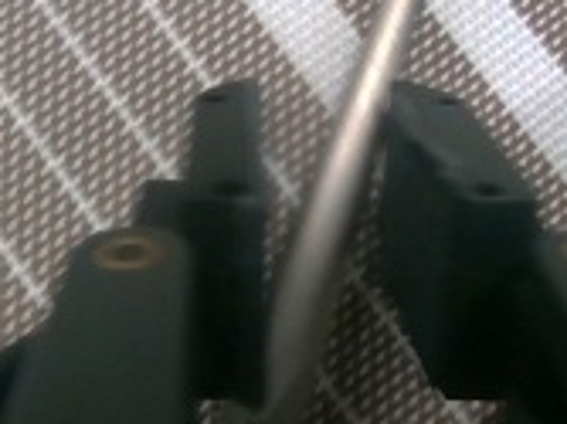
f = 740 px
Answer this for the image: the spot at pixel column 443, row 69 closer to the camera than the spot at pixel column 218, row 167? Answer yes or no.
No
From where this photo was taken, how far away is the metal fork located at column 354, row 130? Write numbers in words.
One hundred millimetres
Estimate depth: the spot at pixel column 151, row 161. Write numbers in words.
One hundred nine millimetres
Need depth of the spot at pixel column 497, row 103 from the camera. Write numbers in words.
One hundred fourteen millimetres
Checking: how far is the spot at pixel column 432, row 93 from my camera right now? Write numbers in words.
Ninety-four millimetres
Distance of the spot at pixel column 293, row 69 from the lens? Write numbers in words.
One hundred twelve millimetres
Please determine how far apart the spot at pixel column 497, row 103 and the metal fork located at column 354, row 130 are. Write numbers in words.
Twenty-eight millimetres
